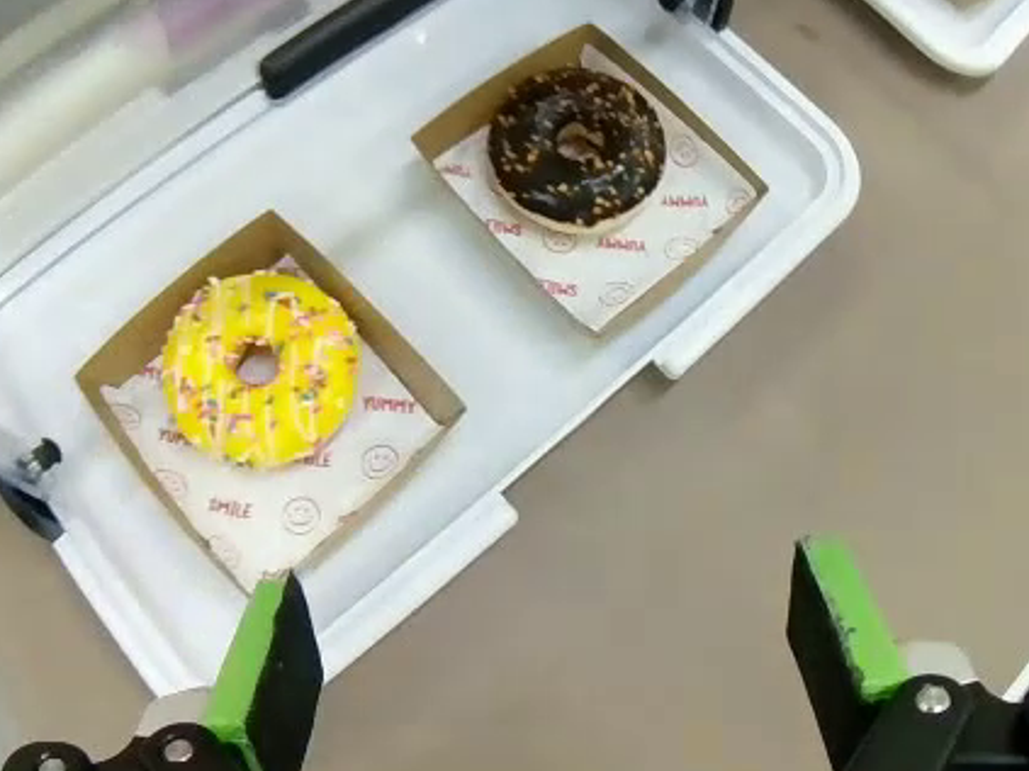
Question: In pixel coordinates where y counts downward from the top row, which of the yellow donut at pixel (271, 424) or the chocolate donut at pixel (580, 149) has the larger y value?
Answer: The yellow donut

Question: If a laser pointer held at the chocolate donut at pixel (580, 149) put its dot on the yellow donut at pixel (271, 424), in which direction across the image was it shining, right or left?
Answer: Left

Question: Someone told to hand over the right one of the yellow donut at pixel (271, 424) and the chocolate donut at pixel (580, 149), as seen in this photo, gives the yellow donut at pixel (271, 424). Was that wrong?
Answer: Yes

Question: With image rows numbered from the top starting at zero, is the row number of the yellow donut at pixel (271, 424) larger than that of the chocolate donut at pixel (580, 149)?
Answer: Yes

